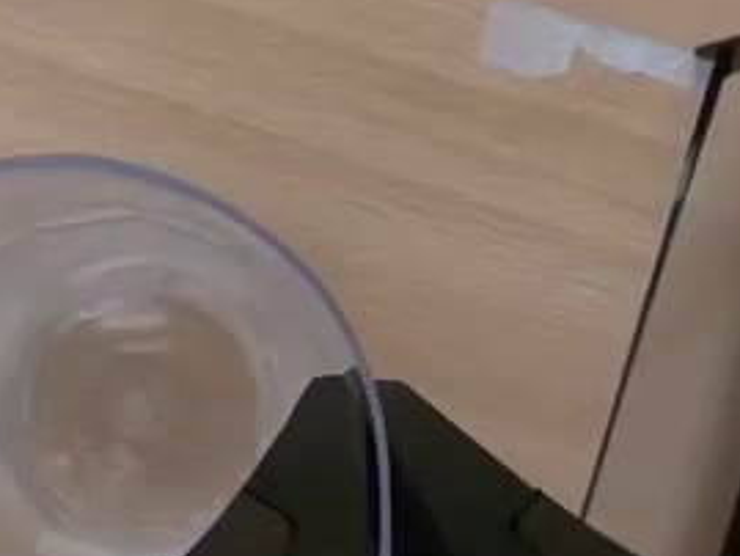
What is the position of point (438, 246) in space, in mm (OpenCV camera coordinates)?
(13, -6, 180)

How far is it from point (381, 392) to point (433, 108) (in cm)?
8.6

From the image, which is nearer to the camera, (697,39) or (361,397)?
(361,397)

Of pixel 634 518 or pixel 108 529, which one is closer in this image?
pixel 108 529

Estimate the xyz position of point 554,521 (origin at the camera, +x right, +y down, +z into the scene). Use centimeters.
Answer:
(1.5, 1.9, 7.3)

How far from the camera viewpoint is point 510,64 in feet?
0.586

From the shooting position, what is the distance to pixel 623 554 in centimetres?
6.8

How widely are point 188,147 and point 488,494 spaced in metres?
0.110

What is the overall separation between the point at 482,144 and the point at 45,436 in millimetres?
103

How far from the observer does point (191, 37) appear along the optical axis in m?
0.166

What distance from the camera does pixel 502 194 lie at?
18.1 centimetres

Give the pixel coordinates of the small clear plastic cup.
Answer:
(67, 408)

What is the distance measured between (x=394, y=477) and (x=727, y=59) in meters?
0.184

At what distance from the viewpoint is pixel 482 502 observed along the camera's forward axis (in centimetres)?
7.6

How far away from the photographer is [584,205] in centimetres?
18.5

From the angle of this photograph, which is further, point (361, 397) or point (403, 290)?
point (403, 290)

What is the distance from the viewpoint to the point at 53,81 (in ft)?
0.529

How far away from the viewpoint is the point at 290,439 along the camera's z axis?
0.088 metres
